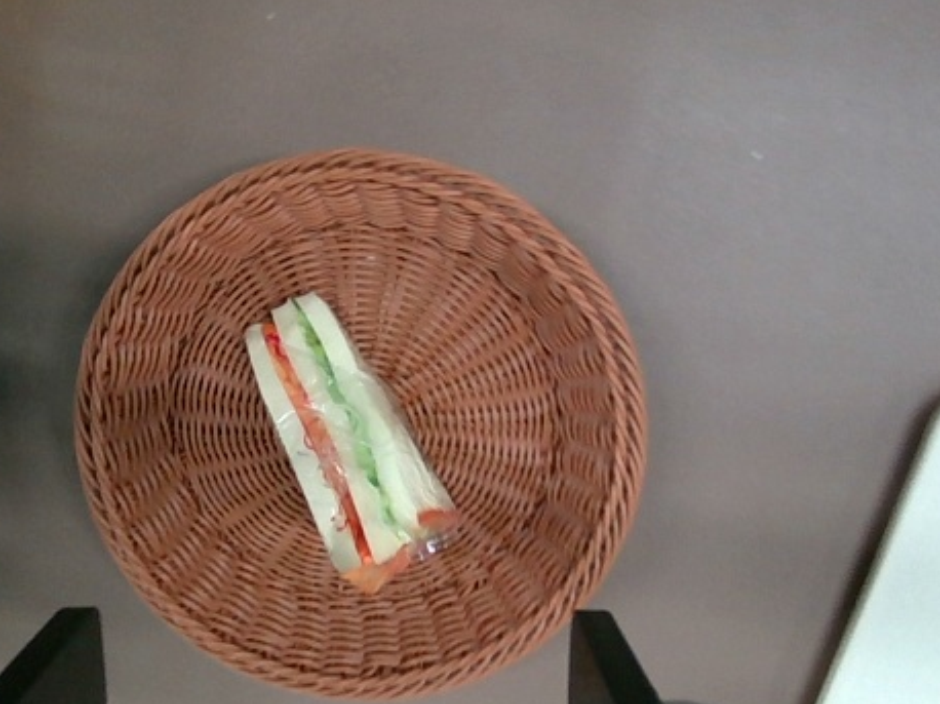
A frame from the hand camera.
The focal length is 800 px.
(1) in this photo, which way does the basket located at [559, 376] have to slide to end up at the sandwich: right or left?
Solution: left
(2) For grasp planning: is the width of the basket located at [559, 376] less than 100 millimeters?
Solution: no
